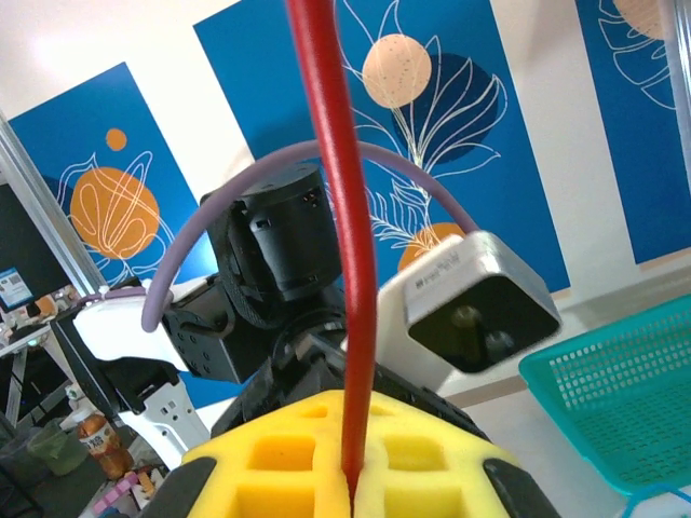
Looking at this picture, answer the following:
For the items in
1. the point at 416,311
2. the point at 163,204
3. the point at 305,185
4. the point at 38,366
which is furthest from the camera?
the point at 38,366

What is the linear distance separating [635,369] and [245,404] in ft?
2.197

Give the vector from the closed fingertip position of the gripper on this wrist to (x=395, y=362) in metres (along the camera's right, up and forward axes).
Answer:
(0.019, -0.007, 0.072)

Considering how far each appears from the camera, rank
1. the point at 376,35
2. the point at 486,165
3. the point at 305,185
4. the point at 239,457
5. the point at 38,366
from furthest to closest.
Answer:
the point at 38,366 → the point at 486,165 → the point at 376,35 → the point at 305,185 → the point at 239,457

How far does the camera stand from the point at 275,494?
2.38 inches

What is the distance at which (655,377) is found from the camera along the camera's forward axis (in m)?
0.622

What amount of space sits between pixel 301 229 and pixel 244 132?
51.7 cm

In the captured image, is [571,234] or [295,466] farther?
[571,234]

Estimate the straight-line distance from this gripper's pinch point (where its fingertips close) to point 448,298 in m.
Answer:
0.064

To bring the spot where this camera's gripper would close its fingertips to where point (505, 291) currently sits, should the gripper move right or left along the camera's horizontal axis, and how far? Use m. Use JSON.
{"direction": "right", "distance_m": 0.052}

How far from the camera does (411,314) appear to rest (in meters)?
0.155

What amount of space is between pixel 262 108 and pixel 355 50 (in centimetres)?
16.6

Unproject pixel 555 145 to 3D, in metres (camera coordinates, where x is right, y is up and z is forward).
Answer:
(0.329, 0.177, 0.653)

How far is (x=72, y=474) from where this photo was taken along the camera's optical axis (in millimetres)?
2577

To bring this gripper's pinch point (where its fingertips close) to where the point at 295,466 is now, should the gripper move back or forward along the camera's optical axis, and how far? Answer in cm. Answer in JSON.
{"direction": "back", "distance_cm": 2.1}

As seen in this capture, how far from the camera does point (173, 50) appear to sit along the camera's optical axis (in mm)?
641

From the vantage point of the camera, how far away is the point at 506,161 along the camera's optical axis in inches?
26.19

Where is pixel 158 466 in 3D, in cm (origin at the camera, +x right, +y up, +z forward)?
(-38.9, -43.7, 88.4)

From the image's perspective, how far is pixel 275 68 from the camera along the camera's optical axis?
0.640 m

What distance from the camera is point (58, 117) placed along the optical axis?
68.3cm

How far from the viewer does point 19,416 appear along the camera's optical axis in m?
2.884

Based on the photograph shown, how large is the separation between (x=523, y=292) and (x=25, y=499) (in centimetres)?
333.5

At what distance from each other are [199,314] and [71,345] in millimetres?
240

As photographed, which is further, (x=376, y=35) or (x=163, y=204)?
(x=163, y=204)

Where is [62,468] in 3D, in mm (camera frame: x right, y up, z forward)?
(-1673, -1249, 2499)

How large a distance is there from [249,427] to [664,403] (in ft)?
2.341

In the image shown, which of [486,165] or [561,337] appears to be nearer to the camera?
[486,165]
